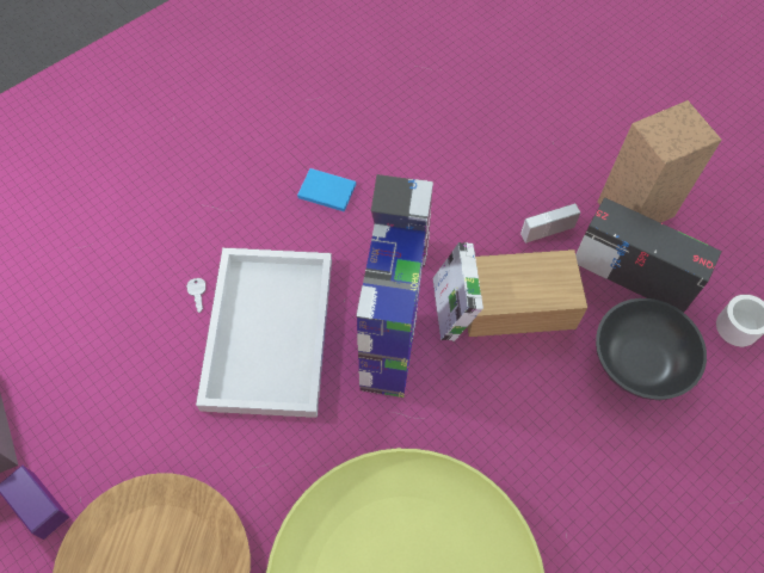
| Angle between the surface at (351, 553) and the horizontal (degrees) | 0° |
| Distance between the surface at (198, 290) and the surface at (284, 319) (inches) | 4 inches |
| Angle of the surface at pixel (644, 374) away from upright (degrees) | 90° |
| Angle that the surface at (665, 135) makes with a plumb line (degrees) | 90° |
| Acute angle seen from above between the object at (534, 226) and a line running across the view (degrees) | 20° |
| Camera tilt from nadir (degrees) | 28° |
